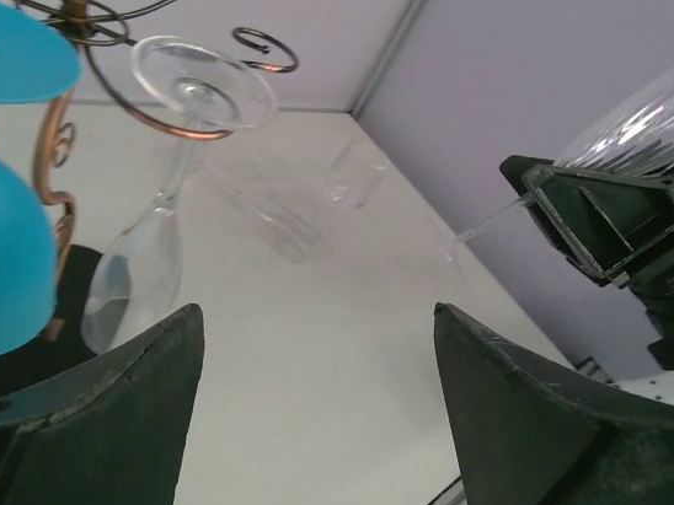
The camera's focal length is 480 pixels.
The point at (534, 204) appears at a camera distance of 0.33 m.
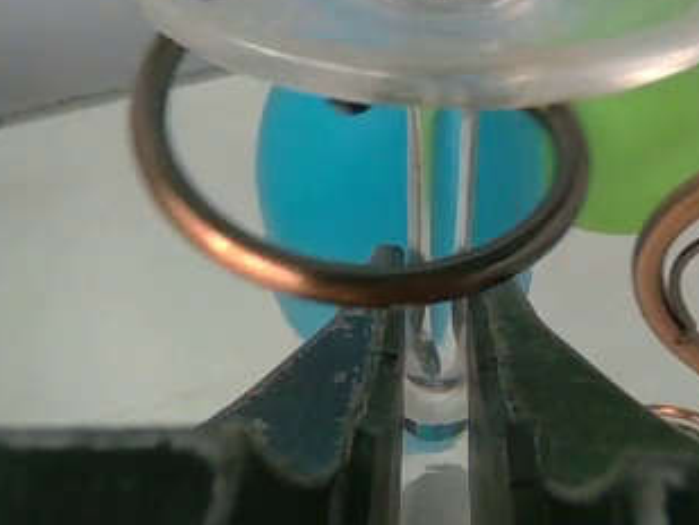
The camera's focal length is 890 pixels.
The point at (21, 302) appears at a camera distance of 0.49 m.
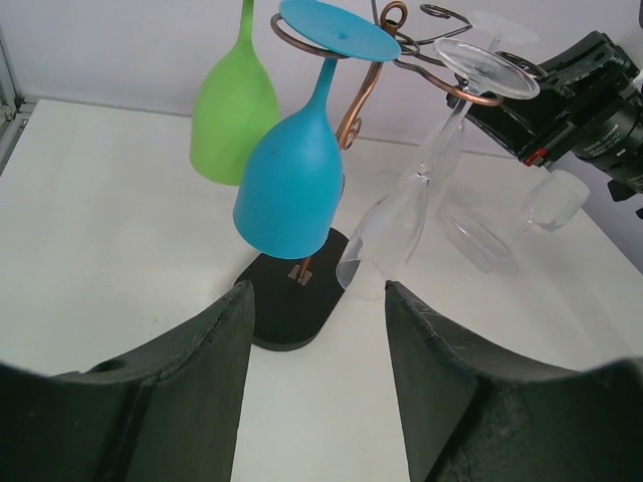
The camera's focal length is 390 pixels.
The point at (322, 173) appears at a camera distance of 0.28 m.
